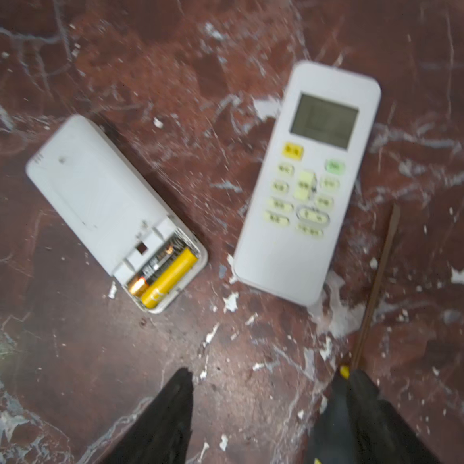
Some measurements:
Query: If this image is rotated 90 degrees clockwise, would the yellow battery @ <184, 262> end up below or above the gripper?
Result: Above.
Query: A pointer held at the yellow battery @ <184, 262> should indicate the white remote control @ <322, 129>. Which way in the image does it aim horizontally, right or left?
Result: Right.
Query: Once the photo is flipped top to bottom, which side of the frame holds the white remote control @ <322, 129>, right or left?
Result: Right.
